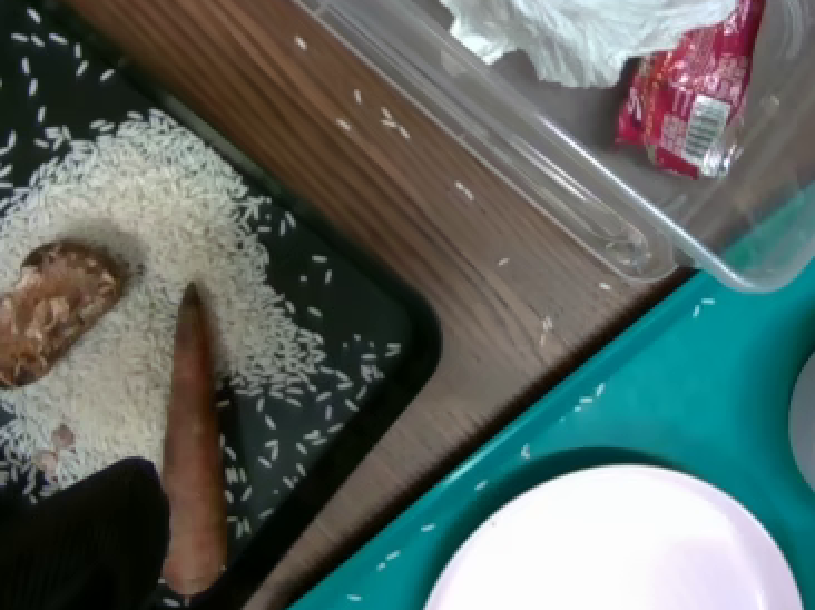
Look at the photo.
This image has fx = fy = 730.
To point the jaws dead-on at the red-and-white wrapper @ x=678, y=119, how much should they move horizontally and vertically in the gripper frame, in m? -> 0.075 m to the right / 0.023 m down
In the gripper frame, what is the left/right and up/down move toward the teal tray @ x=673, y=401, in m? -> 0.077 m to the right / 0.152 m down
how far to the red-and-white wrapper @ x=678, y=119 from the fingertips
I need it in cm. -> ~26.7 cm
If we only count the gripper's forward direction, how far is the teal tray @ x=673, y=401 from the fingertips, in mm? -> ~213 mm
